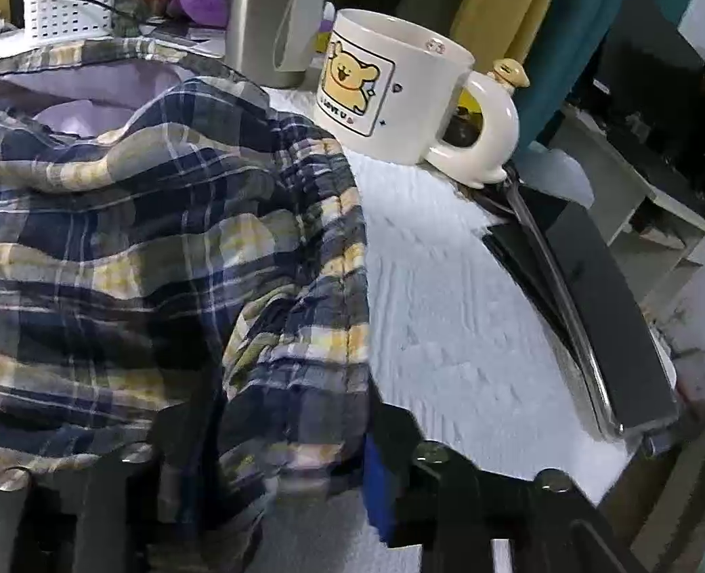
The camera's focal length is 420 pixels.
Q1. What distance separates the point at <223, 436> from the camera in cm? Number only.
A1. 8.8

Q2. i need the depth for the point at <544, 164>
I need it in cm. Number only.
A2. 78.8

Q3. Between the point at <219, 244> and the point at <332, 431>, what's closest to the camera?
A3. point at <332, 431>

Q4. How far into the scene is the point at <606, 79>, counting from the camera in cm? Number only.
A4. 80.1

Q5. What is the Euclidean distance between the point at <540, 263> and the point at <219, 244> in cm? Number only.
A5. 18.1

